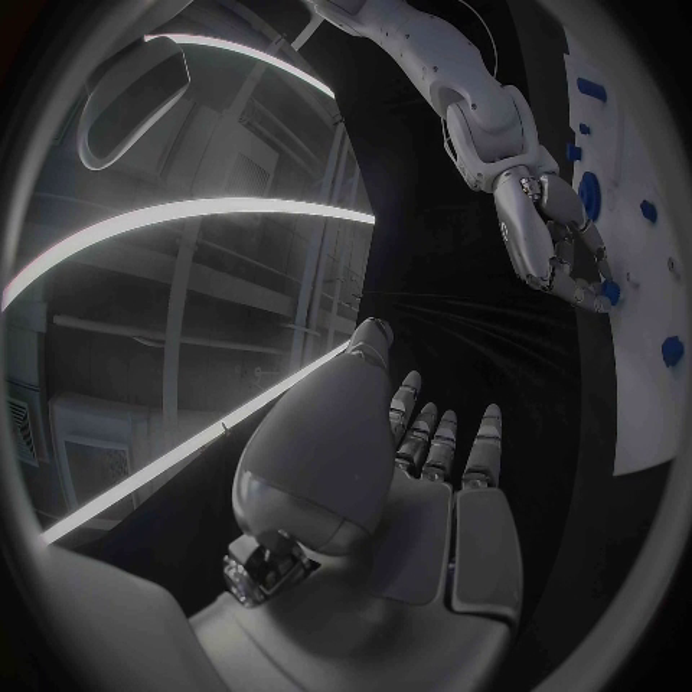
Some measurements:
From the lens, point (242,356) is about 208.1 cm away.
